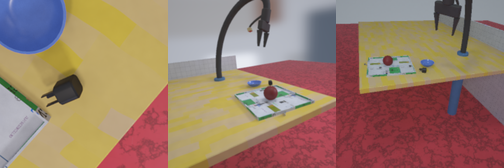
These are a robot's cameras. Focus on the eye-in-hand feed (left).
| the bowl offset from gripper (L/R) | 9.3 cm to the left. |
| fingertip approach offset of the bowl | 24.7 cm. |
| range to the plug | 35.0 cm. |
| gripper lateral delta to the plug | 4.3 cm to the left. |
